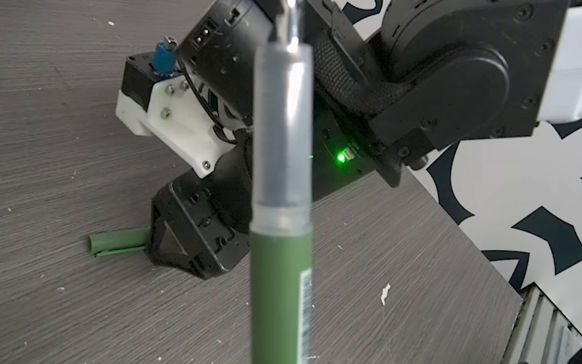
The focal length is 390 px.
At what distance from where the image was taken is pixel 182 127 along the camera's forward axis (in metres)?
0.27

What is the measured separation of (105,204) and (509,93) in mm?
301

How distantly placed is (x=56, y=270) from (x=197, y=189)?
0.12 m

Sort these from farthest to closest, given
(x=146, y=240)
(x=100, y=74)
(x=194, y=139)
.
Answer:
(x=100, y=74)
(x=146, y=240)
(x=194, y=139)

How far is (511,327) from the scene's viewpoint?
56.7 centimetres

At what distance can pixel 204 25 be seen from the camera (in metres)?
0.18

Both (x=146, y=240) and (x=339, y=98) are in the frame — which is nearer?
(x=339, y=98)

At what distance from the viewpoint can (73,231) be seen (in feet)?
0.98

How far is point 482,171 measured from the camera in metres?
0.71

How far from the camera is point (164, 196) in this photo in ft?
0.81

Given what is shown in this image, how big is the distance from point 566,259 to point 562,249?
1.7 cm

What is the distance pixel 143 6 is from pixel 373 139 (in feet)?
1.62

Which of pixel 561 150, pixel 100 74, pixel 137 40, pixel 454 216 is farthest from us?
pixel 454 216

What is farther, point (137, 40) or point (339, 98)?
point (137, 40)

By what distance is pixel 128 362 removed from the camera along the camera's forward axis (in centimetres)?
26.2

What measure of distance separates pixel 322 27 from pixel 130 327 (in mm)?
231

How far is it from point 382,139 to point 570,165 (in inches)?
23.01

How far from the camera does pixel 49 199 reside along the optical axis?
30.4 cm

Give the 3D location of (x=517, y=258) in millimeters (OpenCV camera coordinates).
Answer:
(390, 125, 697)

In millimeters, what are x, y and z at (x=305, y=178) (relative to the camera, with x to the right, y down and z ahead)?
(2, 0, 65)

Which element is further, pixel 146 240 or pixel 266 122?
pixel 146 240

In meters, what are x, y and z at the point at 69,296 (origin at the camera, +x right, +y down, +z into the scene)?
(-0.157, 0.076, 0.267)

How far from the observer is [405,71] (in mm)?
179
